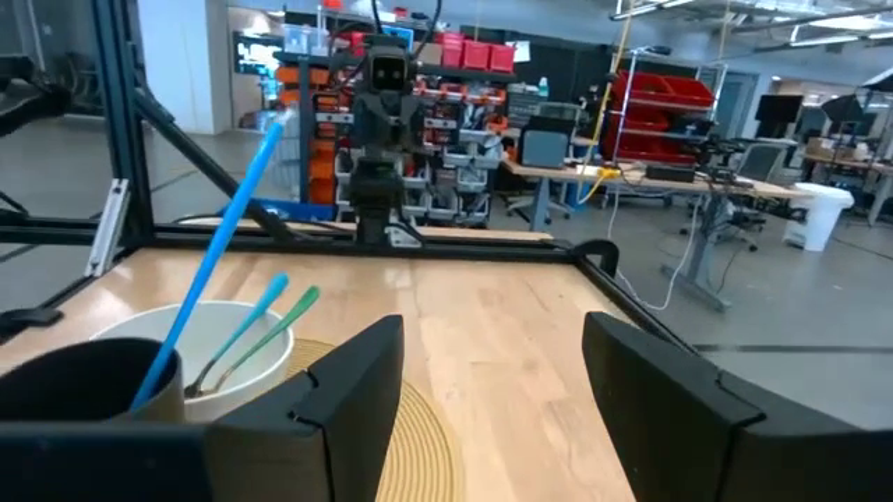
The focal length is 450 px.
The side of the gripper that the blue utensil at (281, 280) is on is the left.
The lateral correction needed for the bowl at (218, 315) is to the left.
To reach the blue handle at (225, 232), the hand has to go left.
In the gripper's forward direction, the gap from the tips to the blue utensil at (281, 280) measures 28.7 centimetres.
The depth of the bowl at (218, 315) is 40.9 centimetres.
